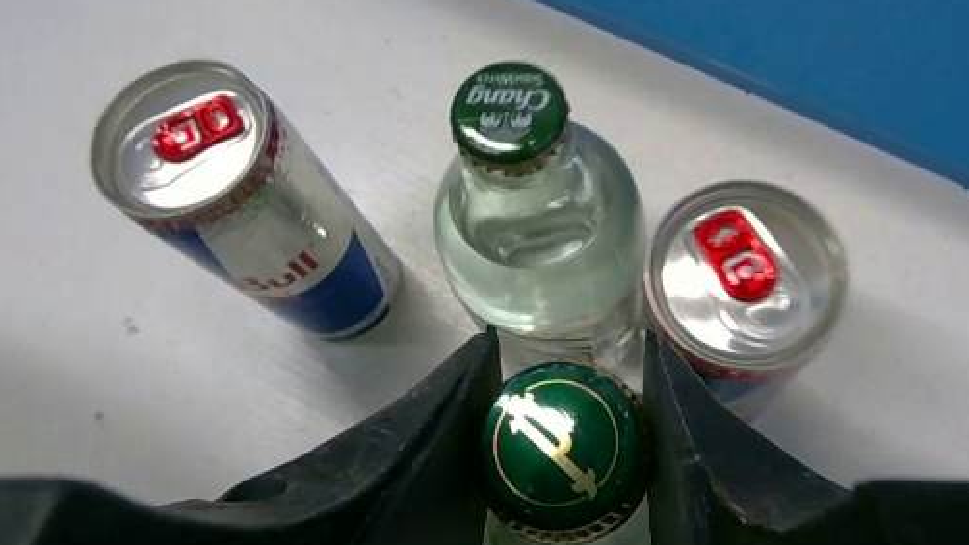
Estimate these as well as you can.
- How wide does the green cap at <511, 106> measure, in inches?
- 1.0 inches.
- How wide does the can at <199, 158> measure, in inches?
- 2.0 inches.
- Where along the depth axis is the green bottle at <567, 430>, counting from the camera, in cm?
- 9.6 centimetres.
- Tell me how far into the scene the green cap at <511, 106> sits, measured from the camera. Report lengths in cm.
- 17.1 centimetres.
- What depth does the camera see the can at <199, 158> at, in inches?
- 8.3 inches.
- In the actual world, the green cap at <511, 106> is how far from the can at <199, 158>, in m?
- 0.101 metres.
